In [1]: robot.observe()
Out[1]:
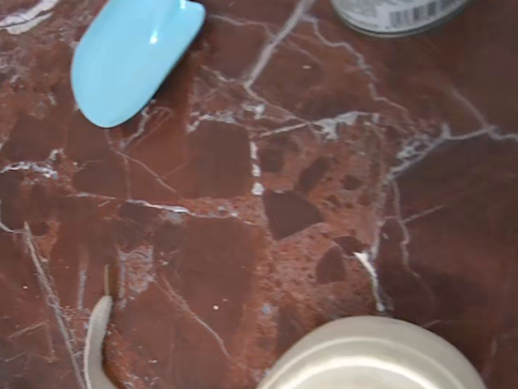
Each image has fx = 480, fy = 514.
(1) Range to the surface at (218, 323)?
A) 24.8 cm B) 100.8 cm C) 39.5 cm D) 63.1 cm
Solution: A) 24.8 cm
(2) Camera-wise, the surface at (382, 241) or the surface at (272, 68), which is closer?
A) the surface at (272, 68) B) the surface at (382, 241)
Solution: B) the surface at (382, 241)
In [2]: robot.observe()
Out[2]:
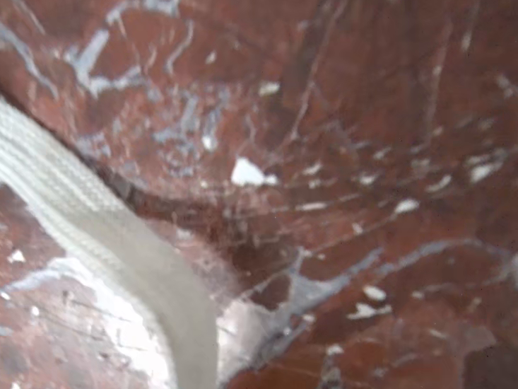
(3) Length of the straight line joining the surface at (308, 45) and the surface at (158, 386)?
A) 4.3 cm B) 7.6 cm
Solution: B) 7.6 cm
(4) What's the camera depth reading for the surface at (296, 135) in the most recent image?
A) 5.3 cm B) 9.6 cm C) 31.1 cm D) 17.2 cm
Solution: B) 9.6 cm
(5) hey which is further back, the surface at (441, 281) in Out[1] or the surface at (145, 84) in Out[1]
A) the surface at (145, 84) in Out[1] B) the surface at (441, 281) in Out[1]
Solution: A) the surface at (145, 84) in Out[1]
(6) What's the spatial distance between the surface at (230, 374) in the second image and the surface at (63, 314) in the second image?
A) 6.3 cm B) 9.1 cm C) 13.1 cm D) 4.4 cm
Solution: D) 4.4 cm
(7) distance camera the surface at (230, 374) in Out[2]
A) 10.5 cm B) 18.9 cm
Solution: A) 10.5 cm
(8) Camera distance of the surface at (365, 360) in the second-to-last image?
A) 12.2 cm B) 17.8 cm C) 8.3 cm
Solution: B) 17.8 cm
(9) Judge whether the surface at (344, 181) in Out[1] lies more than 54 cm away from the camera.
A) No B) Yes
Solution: A) No
